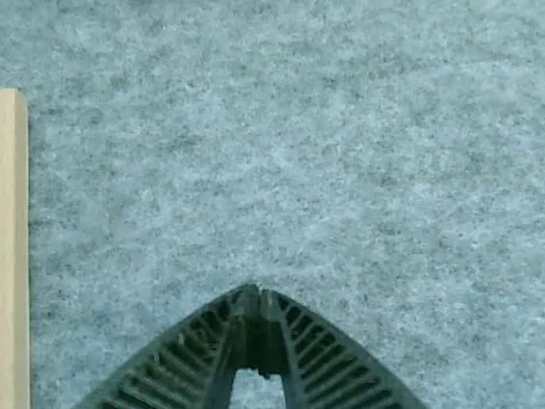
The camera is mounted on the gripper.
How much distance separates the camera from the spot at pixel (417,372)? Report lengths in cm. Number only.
14.5

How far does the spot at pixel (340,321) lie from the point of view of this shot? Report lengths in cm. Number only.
15.1

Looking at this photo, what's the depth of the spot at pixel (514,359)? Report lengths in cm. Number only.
14.4

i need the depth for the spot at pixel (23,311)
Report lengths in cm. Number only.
15.7

